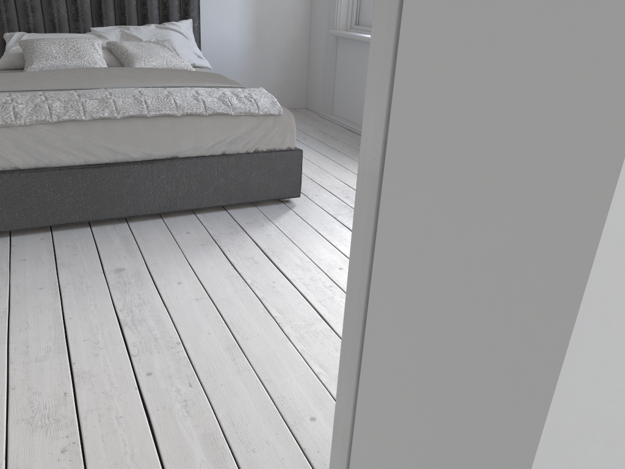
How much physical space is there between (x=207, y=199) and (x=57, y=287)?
95cm

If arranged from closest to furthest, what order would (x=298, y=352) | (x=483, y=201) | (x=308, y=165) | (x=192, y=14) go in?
(x=483, y=201) < (x=298, y=352) < (x=308, y=165) < (x=192, y=14)

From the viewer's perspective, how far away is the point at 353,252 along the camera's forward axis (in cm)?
59

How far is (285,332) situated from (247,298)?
27cm

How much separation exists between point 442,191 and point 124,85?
310 centimetres

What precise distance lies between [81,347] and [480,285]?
66.1 inches

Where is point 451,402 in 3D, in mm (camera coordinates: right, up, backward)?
(119, -146, -463)

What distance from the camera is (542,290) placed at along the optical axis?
1.18ft

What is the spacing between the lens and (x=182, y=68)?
3925 millimetres

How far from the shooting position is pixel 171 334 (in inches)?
74.2

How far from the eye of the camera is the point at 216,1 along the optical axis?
4.92m

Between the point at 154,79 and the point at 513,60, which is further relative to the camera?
the point at 154,79

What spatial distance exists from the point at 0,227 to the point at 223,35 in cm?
323

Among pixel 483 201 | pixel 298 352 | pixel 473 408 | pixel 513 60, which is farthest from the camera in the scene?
pixel 298 352

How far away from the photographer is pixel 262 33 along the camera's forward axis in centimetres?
521

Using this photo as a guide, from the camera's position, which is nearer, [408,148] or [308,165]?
[408,148]

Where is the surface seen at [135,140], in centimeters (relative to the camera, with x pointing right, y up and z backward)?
(-83, 44, -256)

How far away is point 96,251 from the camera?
243 cm

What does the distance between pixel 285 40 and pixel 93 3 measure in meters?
1.90

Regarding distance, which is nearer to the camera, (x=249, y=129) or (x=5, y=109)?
(x=5, y=109)

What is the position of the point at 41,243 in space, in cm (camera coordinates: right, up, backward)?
(-124, -5, -248)

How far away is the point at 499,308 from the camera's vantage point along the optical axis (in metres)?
0.40

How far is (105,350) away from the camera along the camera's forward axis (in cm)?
178
